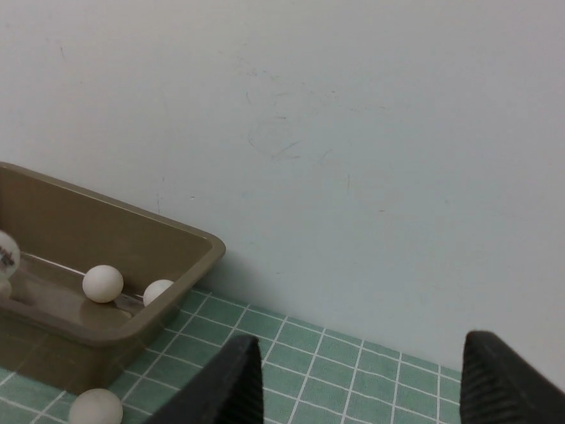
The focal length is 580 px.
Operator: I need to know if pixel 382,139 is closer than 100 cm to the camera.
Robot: yes
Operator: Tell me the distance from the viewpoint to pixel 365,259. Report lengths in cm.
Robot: 65.6 cm
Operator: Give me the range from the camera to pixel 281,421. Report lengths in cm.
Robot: 54.1 cm
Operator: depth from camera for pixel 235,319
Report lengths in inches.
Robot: 26.7 in
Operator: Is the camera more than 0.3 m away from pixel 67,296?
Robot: yes
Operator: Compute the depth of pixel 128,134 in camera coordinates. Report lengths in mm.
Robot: 677 mm
